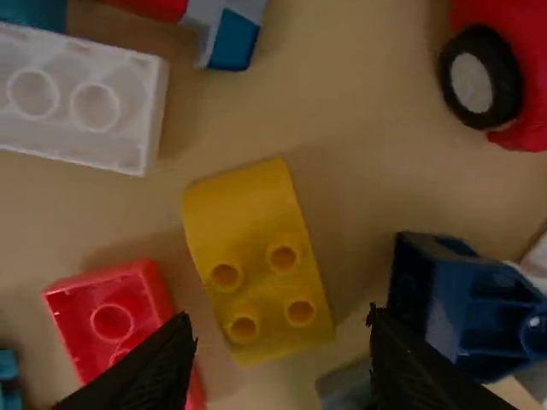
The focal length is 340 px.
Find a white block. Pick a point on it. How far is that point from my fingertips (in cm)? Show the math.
Where the fingertips would meet: at (282, 329), depth ≈ 9.5 cm
White block: at (78, 97), depth ≈ 8.9 cm
Ahead = object depth − fingertip depth = 8.9 − 9.5 = -0.6 cm
Right of the fingertips ≈ -5.5 cm
Down from the fingertips ≈ -6.4 cm
Total distance = √(ahead² + right² + down²) = √((-0.6)² + (-5.5)² + (-6.4)²) = 8.5 cm
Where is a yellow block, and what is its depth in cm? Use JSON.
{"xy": [257, 257], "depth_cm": 9.4}
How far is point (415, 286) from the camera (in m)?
0.092
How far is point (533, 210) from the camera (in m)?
0.112
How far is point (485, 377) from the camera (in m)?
0.085
